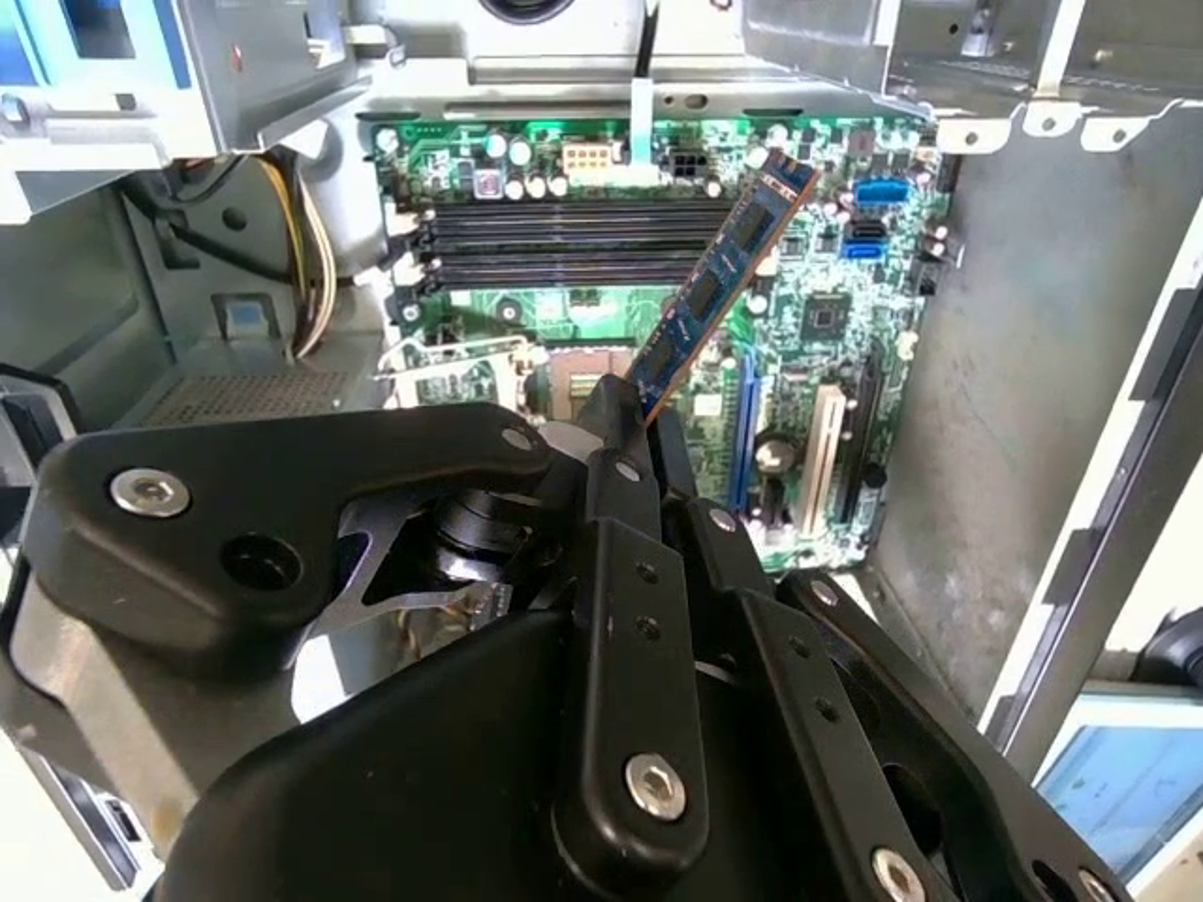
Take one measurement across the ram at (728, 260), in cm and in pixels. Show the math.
Actual span ≈ 5.1 cm
Edges: (639, 385), (798, 164)
Apparent span = sqrt((798 - 639)^2 + (385 - 164)^2) = 272 px
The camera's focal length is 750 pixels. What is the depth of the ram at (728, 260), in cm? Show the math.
Depth = focal length * actual span / apparent span = 750 * 5.1 / 272 = 14.1 cm
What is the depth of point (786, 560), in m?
0.427
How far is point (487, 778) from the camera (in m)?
0.064
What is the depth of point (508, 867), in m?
0.058
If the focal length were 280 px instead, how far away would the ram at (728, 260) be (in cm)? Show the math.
Depth = focal length * actual span / apparent span = 280 * 5.1 / 272 = 5.2 cm
